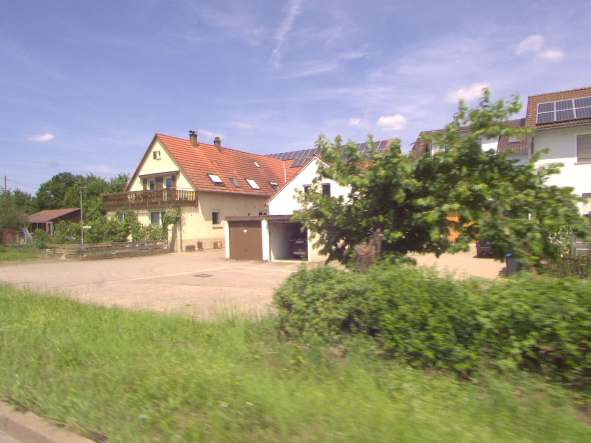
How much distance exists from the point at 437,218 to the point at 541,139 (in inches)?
716

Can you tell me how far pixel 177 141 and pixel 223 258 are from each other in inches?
552

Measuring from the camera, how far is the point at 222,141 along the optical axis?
39.3 m

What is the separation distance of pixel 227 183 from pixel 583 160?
82.8 ft

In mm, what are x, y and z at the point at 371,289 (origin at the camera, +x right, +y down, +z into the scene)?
(993, 856, 5212)

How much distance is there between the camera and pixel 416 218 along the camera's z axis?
6.66 meters

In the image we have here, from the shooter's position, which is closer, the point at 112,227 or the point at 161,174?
the point at 112,227

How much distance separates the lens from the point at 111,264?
21.4 metres

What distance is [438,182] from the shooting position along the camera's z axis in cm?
665

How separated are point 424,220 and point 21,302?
7180mm

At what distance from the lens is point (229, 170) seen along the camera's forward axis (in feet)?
122

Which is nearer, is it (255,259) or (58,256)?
(255,259)

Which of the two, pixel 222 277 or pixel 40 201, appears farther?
pixel 40 201

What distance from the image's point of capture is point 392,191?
676cm

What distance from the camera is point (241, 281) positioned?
1553 cm

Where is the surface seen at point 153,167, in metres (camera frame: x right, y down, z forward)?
(-12.15, -4.38, 34.35)

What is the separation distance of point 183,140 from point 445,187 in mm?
31878

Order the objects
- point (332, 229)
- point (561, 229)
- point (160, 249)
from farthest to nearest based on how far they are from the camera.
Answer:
1. point (160, 249)
2. point (332, 229)
3. point (561, 229)

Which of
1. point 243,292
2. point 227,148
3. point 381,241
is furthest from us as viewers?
point 227,148

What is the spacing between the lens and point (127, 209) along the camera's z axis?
109 feet

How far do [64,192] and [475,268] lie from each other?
81.8 m

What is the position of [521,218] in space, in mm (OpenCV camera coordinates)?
(3123, -37, 5503)

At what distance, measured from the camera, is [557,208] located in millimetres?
5035
